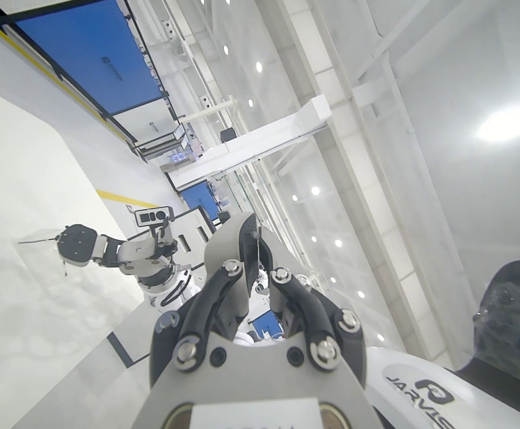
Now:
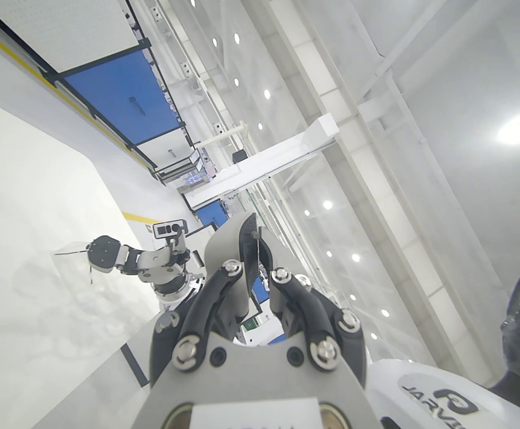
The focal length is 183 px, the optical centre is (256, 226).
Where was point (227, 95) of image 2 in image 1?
[215, 64]
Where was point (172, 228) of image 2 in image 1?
[157, 216]
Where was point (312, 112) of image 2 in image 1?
[306, 92]
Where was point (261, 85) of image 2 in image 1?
[253, 56]
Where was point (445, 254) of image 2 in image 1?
[420, 242]
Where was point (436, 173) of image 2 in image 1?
[421, 164]
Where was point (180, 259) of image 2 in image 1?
[167, 251]
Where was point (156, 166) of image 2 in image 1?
[136, 140]
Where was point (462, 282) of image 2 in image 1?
[433, 268]
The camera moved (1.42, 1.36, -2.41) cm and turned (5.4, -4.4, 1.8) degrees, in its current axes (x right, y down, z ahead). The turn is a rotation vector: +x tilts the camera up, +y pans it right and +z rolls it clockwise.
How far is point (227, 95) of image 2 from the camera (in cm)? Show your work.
Match in image 1: (215, 64)
Lens distortion: small
Without the rotation = (215, 64) rotated by (-5.4, 4.4, -1.8) degrees = (228, 95)
Disparity in x = 228 - 227 = 1 px, too small to triangulate
Depth by eye: about 489.1 cm
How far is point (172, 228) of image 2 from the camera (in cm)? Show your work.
Match in image 1: (157, 216)
Lens distortion: small
Without the rotation = (157, 216) rotated by (-5.4, 4.4, -1.8) degrees = (174, 236)
Disparity in y = 236 - 228 = 8 px, too small to triangulate
Depth by eye: about 40.3 cm
